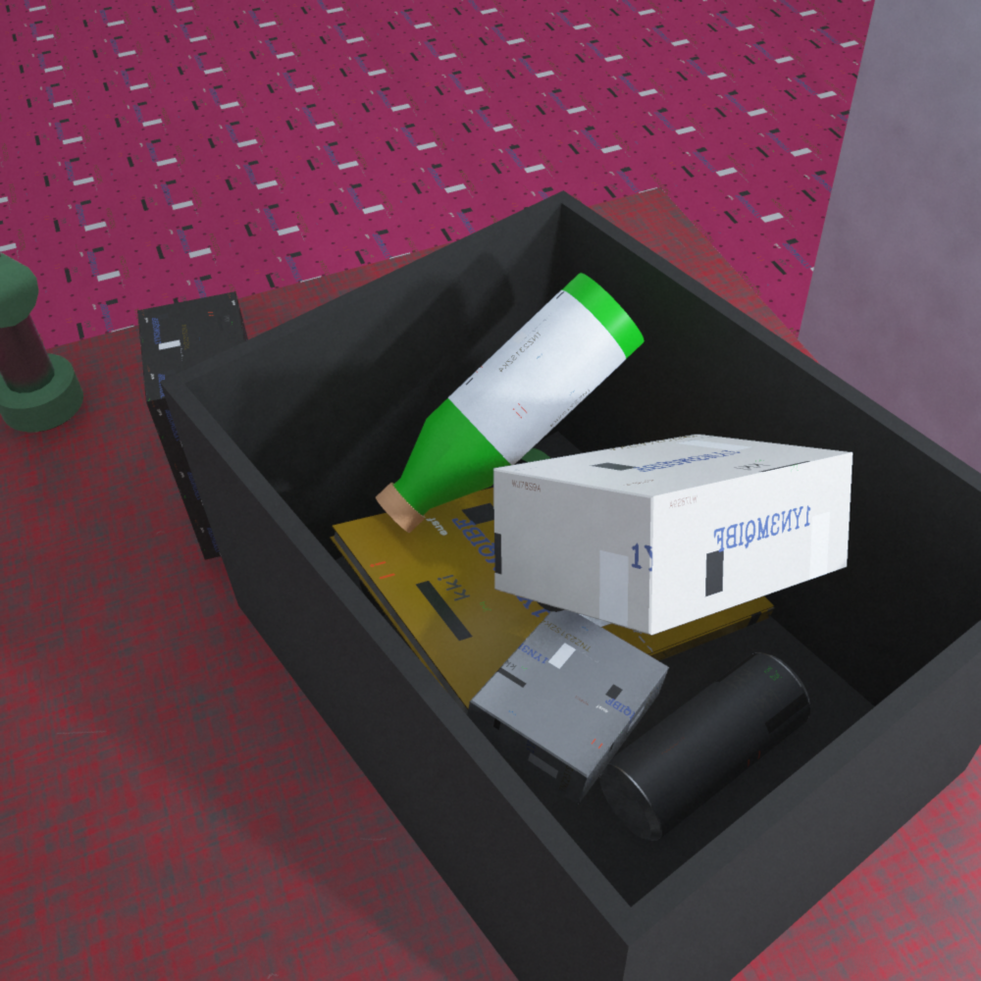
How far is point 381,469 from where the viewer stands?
30.87 inches

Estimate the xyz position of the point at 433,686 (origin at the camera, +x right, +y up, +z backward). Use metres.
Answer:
(-0.026, -0.087, -0.489)

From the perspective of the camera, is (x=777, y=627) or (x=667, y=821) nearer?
(x=667, y=821)

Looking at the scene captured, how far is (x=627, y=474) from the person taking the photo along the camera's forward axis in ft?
1.651

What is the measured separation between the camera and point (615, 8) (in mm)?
2828

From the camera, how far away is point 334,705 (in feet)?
2.208

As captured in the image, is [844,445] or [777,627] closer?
[844,445]

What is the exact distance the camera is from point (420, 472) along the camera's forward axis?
650 mm

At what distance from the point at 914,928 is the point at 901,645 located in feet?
0.527

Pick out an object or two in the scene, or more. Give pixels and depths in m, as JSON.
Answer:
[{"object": "box", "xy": [567, 701], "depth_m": 0.554}]

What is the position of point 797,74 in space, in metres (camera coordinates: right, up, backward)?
(0.719, 0.977, -2.574)

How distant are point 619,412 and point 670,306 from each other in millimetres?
128

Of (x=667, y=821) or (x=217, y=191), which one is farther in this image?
(x=217, y=191)

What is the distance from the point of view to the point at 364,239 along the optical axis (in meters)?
2.198

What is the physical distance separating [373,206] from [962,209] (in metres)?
1.443

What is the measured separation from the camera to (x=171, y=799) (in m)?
0.696

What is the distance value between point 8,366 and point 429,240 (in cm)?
139.4

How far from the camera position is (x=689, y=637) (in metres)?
0.662
